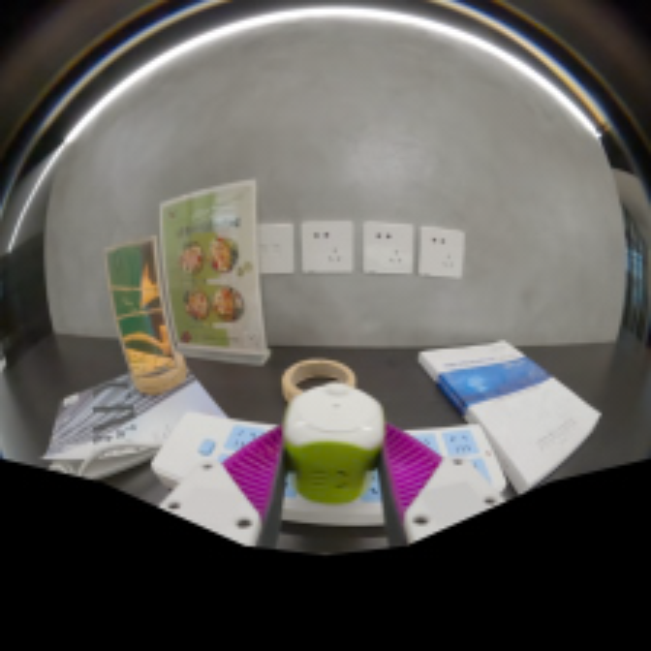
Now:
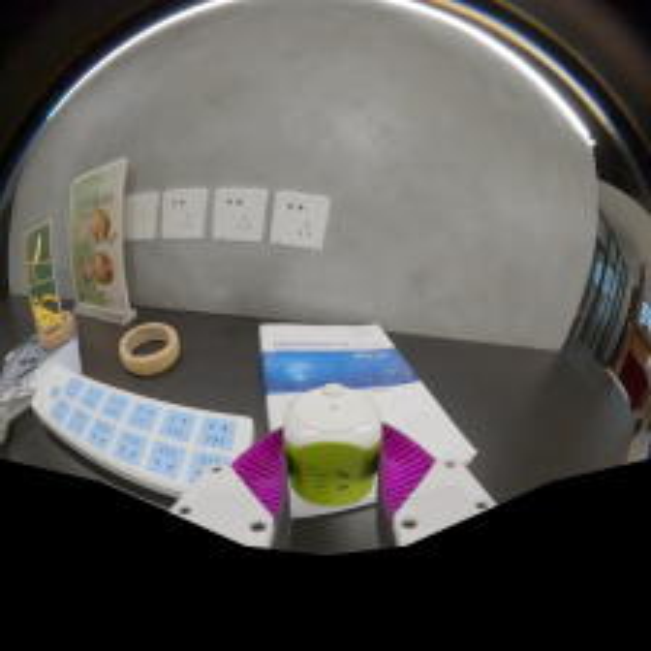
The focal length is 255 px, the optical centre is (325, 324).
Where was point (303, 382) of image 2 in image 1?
[486, 391]
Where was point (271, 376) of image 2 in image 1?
[461, 391]
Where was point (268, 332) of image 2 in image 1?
[433, 357]
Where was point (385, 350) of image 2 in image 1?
[520, 359]
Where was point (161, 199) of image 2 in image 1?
[297, 230]
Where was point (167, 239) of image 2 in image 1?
[309, 273]
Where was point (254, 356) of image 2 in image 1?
[426, 379]
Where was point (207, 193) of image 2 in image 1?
[353, 226]
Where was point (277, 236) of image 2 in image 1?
[425, 268]
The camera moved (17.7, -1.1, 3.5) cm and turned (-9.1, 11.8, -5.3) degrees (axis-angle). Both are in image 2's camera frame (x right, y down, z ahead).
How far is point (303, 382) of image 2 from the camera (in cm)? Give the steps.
Same point in image 1: (486, 391)
Lens distortion: too large to triangulate
Depth by eye ≈ 30.8 cm
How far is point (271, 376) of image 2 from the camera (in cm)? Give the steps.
Same point in image 1: (461, 391)
Lens distortion: too large to triangulate
Depth by eye ≈ 30.7 cm
